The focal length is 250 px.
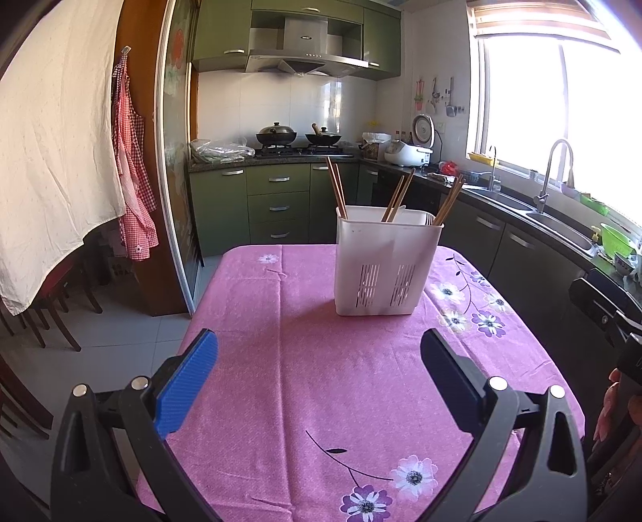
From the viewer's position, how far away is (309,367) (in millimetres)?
291

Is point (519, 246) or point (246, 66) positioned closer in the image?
point (519, 246)

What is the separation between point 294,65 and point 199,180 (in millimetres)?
1191

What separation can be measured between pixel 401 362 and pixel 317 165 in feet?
5.468

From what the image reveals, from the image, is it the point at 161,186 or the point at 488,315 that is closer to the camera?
the point at 488,315

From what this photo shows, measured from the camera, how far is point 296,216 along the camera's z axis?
1.881m

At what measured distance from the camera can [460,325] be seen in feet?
1.159

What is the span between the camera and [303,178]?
5.711ft

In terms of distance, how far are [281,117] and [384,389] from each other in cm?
224.3

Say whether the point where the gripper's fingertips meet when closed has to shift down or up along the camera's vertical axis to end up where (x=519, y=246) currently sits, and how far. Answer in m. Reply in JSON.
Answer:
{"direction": "up", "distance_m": 0.099}

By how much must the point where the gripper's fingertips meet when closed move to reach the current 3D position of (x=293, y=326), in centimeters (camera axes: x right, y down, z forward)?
(-3.7, 5.8, 22.4)

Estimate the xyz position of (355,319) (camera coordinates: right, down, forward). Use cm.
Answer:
(5.7, 8.6, 37.1)

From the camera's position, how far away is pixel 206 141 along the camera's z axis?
1.473m

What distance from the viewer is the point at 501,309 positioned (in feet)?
1.253

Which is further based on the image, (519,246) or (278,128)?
(278,128)

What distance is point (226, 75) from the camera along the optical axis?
1566mm

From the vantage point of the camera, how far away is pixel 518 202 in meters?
1.001

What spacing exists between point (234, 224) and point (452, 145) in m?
1.752

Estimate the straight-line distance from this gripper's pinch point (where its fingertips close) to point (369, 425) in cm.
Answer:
17.5

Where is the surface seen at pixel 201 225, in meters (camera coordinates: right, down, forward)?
(-0.866, -0.277, 1.671)

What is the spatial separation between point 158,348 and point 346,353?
4.094 feet

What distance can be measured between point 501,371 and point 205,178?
1.781 metres

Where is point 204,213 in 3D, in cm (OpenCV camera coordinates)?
(-82.4, -35.8, 163.1)

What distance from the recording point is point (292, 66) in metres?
1.517

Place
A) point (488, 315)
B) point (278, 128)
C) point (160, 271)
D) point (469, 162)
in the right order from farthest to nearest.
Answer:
point (278, 128) → point (469, 162) → point (160, 271) → point (488, 315)

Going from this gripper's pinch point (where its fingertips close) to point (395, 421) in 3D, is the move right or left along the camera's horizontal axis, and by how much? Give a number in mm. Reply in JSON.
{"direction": "right", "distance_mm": 84}

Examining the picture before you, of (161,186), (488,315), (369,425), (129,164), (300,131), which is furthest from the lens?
(300,131)
